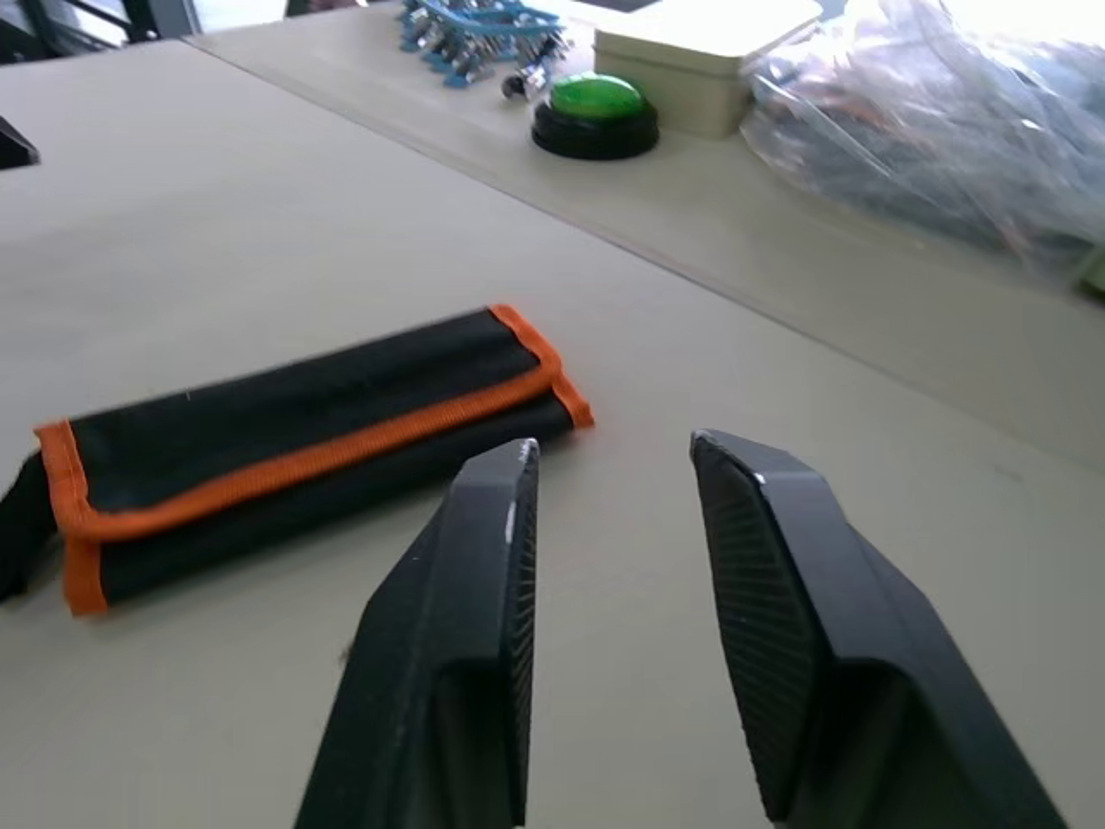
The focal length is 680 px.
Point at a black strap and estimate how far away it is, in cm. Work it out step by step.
Position in the image: (28, 525)
Opposite edges: (28, 458), (28, 577)
Size in pixels = 577 - 458 = 119 px
Actual size ≈ 3.6 cm
Depth = focal length · actual size / size in pixels = 680 · 3.6 / 119 = 20.6 cm
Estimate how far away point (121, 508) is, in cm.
19.2
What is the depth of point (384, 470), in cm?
21.3
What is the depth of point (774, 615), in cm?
6.6
